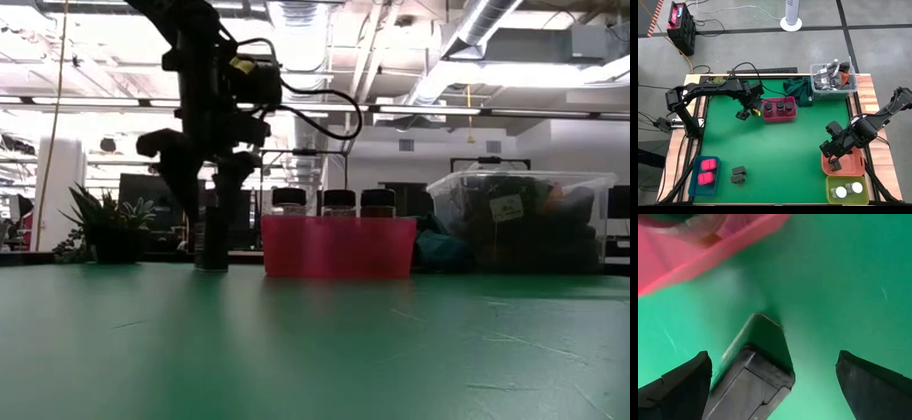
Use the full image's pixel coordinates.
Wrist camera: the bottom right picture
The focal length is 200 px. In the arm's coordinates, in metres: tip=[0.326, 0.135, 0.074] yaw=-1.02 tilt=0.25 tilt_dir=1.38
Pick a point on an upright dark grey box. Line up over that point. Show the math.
Upright dark grey box: at (750, 381)
Going straight down, the gripper lands at: (773, 362)
Gap right in the image: about -0.010 m
Gap up in the image: about -0.005 m
Image right, in the arm's axes = (cos(yaw), sin(yaw)) = (cos(-1.02), sin(-1.02)) = (0.523, -0.852)
Image up, in the arm's axes = (-sin(yaw), cos(yaw)) = (0.852, 0.523)
Move = gap right * image right + gap up * image up = -0.010 * (0.523, -0.852) + (-0.005) * (0.852, 0.523) = (-0.009, 0.006) m
Goal = tip + move = (0.326, 0.135) + (-0.009, 0.006) = (0.317, 0.141) m
Distance to move = sqrt((-0.009)^2 + 0.006^2) = 0.011 m
Lined up already (within 0.02 m)? 0.011 < 0.02, so yes
